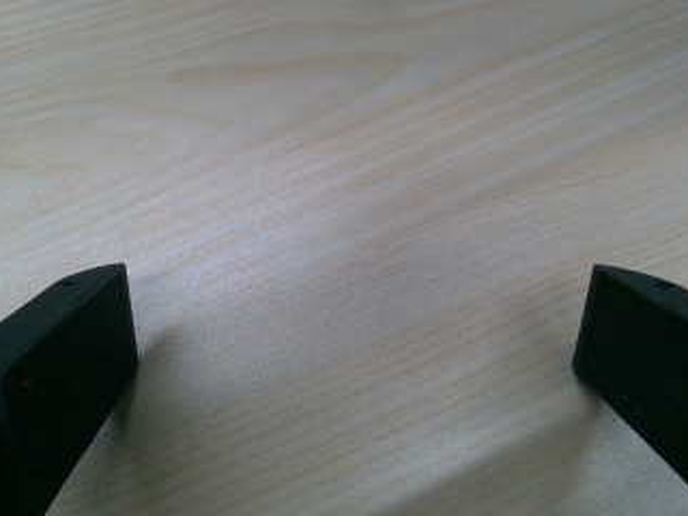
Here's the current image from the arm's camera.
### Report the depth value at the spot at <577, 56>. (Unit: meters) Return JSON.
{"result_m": 0.183}

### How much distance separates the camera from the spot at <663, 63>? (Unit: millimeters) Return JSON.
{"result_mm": 184}

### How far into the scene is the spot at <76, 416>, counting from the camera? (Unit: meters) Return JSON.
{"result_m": 0.075}

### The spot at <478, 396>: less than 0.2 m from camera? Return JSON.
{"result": true}

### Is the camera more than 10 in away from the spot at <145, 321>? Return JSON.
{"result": false}

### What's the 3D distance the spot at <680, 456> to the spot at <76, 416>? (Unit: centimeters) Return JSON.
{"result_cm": 10.0}

